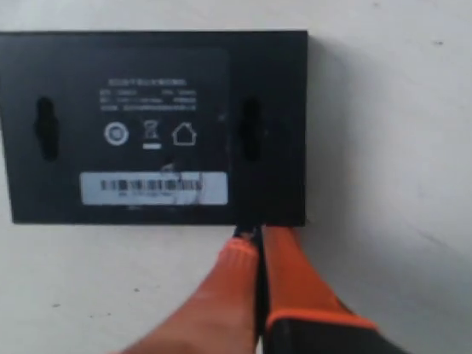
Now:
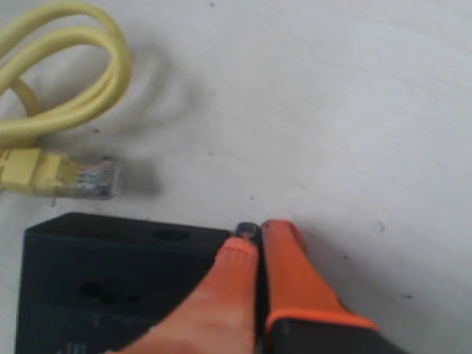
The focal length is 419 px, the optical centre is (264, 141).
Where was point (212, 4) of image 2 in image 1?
out of view
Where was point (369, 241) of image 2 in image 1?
out of view
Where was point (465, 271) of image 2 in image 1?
out of view
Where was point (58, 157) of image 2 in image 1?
out of view
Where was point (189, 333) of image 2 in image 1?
on the gripper
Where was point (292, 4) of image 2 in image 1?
out of view
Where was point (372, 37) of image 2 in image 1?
out of view
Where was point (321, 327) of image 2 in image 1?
on the gripper
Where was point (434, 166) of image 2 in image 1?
out of view
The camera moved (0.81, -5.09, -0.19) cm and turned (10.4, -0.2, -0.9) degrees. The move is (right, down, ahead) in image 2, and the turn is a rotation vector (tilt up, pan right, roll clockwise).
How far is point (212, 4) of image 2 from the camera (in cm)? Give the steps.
Same point in image 1: out of view, so can't triangulate
Depth by eye ≈ 13.1 cm
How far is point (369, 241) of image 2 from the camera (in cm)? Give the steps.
Same point in image 1: out of view, so can't triangulate
Depth by eye ≈ 12.7 cm
